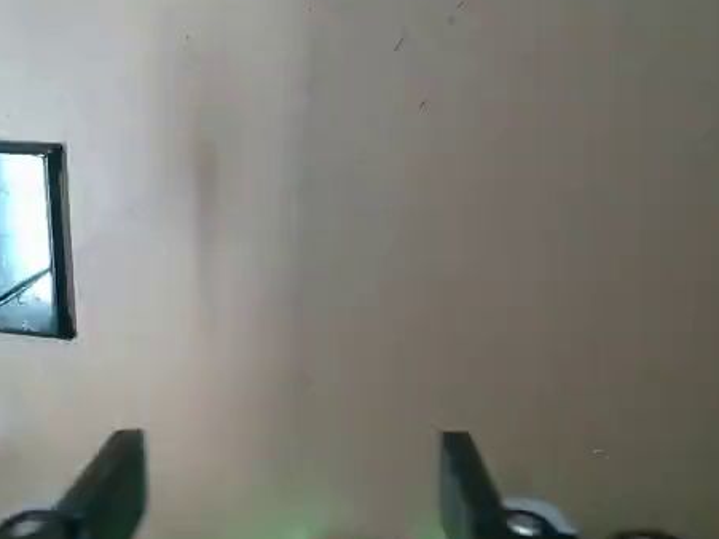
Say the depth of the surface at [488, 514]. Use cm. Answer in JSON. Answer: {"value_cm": 11.0}
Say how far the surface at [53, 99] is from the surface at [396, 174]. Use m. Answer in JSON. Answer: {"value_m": 0.338}
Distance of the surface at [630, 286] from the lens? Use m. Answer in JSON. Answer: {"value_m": 0.609}
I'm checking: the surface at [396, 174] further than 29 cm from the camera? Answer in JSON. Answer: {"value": true}
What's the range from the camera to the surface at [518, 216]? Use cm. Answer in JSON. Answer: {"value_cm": 59.1}
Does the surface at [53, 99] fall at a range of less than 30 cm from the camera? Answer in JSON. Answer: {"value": false}
